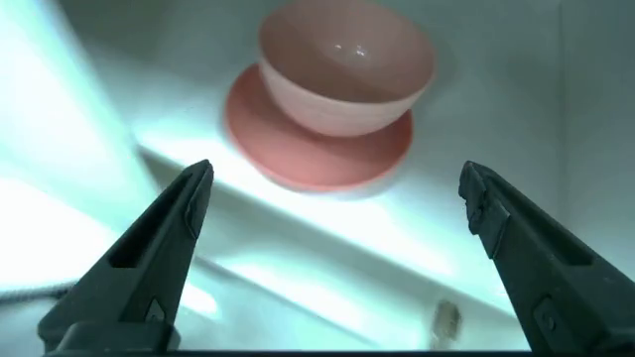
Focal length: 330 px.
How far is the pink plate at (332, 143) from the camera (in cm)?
26.1
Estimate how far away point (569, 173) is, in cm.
26.6
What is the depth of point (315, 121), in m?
0.24
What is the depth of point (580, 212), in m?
0.25
